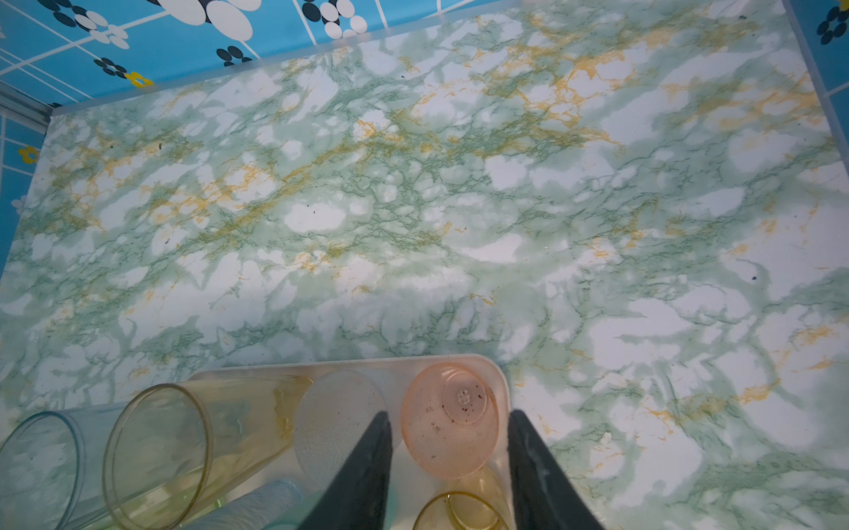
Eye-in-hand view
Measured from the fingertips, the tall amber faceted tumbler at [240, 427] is 7.9 inches away.
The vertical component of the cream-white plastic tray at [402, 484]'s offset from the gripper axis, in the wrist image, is 8.9 inches down.
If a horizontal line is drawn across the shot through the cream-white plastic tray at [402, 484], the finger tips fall above it.
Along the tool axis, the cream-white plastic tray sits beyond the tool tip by 4.0 inches.
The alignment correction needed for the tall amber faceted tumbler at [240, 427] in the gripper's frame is 5.8 inches to the left and 4.4 inches down.
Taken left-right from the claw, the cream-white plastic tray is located 1.7 inches to the left.
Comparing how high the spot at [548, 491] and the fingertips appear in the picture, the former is lower.
